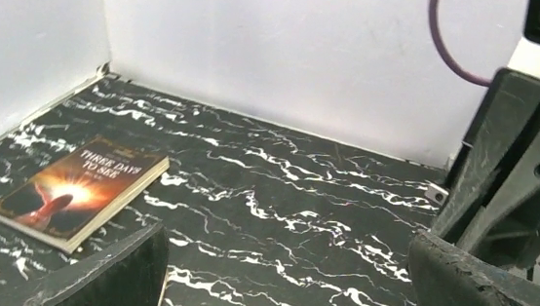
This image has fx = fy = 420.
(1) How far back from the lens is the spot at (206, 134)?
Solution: Roughly 30.4 inches
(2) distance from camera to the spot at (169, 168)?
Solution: Roughly 27.0 inches
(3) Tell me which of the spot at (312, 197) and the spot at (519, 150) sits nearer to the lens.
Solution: The spot at (519, 150)
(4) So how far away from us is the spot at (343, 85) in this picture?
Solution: Roughly 31.3 inches
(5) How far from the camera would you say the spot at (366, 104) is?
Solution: Roughly 31.4 inches
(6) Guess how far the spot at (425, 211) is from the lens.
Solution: Roughly 26.1 inches
